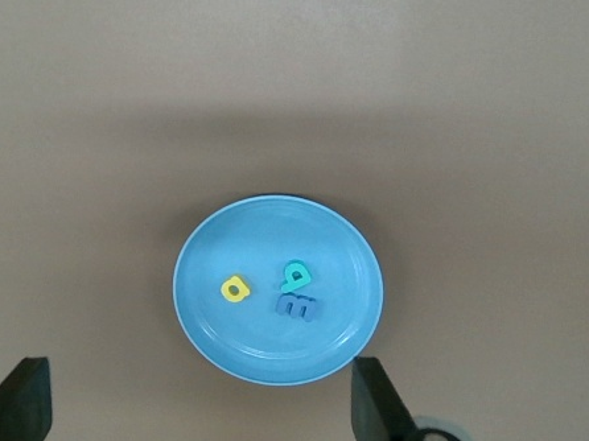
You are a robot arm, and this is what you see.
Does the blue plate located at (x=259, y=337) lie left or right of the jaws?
Right for the blue plate.

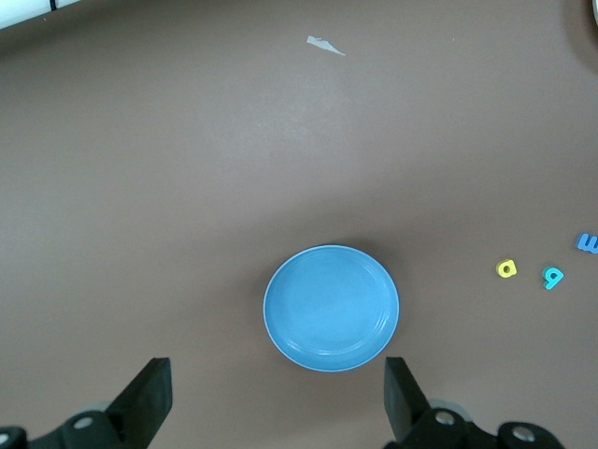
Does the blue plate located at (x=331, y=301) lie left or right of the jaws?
Right for the blue plate.

